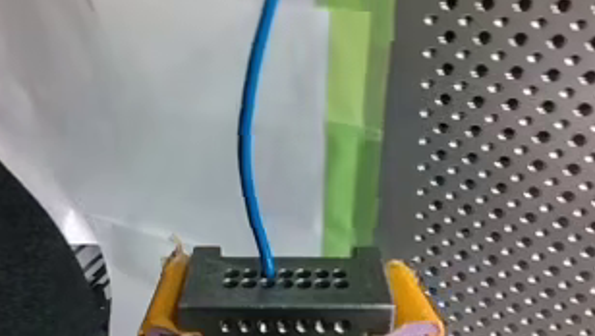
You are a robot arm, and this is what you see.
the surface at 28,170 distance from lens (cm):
59
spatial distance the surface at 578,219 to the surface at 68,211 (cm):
48
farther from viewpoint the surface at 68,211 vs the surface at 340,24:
surface at 68,211
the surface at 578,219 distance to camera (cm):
39
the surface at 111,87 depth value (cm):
49
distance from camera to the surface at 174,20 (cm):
43
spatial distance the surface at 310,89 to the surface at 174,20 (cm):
11
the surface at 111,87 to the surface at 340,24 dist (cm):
22
